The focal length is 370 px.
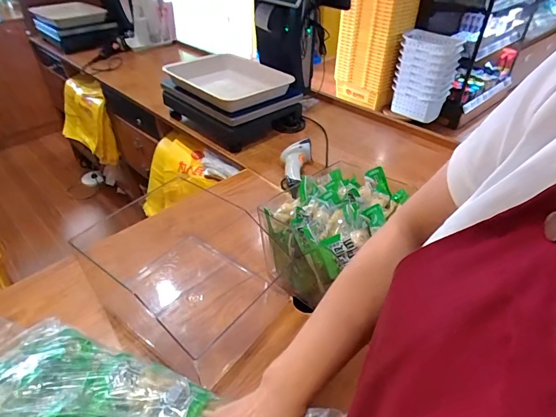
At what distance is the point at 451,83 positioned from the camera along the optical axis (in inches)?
97.69

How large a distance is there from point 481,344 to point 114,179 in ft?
6.544

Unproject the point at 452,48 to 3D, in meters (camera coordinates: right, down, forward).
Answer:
(1.093, -1.004, 2.353)

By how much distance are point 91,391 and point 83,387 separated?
0.013 meters

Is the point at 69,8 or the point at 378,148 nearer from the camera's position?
the point at 378,148

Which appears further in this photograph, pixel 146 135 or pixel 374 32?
pixel 374 32

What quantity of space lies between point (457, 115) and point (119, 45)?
219.1 centimetres

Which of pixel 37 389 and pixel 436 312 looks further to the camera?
pixel 37 389

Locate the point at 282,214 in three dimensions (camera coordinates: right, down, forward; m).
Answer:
(0.008, 0.010, 0.621)

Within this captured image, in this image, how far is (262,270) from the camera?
0.692 meters

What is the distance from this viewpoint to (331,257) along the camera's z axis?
1.727 ft

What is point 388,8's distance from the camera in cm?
228.3

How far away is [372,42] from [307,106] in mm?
1525

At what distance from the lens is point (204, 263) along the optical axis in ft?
2.304

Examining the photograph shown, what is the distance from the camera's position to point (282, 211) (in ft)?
2.028

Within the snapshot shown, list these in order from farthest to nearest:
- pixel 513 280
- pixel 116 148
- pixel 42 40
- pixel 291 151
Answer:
1. pixel 42 40
2. pixel 116 148
3. pixel 291 151
4. pixel 513 280

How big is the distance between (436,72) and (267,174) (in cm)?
194.9

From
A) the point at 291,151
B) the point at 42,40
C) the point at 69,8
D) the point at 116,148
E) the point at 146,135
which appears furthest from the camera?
the point at 42,40

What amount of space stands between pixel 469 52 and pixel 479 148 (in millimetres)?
2613

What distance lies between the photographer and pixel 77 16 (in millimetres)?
1914

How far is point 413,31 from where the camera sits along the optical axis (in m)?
2.416

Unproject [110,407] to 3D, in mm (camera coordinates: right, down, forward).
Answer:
(-188, 224, 421)

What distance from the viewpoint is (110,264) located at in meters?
0.736
